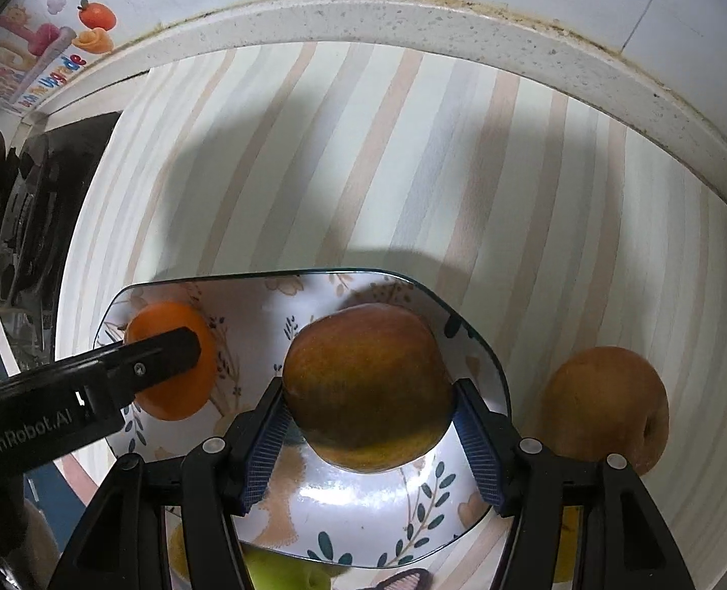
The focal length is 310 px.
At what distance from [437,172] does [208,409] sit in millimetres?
191

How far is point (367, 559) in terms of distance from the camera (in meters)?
0.123

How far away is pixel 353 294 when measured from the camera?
0.137 metres

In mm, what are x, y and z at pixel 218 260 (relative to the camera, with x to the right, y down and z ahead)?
(-90, -22, 179)

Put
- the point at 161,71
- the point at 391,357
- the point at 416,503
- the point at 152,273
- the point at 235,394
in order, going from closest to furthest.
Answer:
the point at 391,357 → the point at 416,503 → the point at 235,394 → the point at 152,273 → the point at 161,71

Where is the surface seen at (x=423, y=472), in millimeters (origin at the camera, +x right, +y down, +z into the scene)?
(30, 89, 137)

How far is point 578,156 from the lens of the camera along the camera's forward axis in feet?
0.459

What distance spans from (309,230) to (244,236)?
0.140 ft

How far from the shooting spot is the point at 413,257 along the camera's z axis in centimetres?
15.6

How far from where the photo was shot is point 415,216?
15.7 centimetres

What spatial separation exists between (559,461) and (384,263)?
0.398 feet

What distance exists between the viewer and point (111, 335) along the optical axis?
0.171m

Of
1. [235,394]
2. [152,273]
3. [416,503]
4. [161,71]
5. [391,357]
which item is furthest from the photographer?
[161,71]

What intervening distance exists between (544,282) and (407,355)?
97mm

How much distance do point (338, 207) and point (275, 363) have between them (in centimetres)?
9.0

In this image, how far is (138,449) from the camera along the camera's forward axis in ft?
0.557

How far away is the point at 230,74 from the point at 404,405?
267mm

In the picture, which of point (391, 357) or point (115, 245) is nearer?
point (391, 357)

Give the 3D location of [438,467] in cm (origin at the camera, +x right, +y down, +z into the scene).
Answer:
(3.7, 8.5, 13.4)

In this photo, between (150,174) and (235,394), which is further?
(150,174)

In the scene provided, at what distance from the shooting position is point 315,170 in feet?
0.557

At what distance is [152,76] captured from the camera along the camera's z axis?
0.220 metres

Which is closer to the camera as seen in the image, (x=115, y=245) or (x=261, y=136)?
(x=261, y=136)
